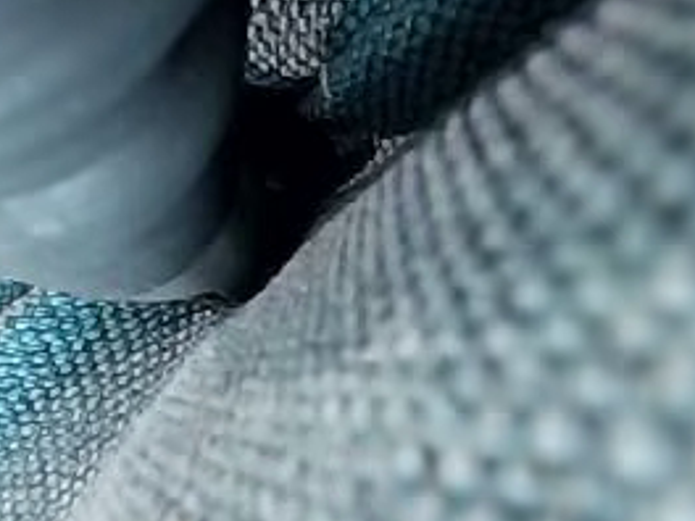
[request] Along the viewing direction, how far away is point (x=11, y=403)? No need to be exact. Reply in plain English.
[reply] It's 9 cm away.
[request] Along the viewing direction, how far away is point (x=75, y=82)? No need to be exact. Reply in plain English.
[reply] It's 6 cm away.
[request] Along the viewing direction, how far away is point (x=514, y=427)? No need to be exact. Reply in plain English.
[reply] It's 6 cm away.
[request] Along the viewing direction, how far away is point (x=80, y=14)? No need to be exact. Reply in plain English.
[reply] It's 6 cm away.
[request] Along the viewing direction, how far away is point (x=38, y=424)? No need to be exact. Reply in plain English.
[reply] It's 9 cm away.
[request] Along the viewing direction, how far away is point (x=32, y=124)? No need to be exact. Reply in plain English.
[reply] It's 6 cm away.
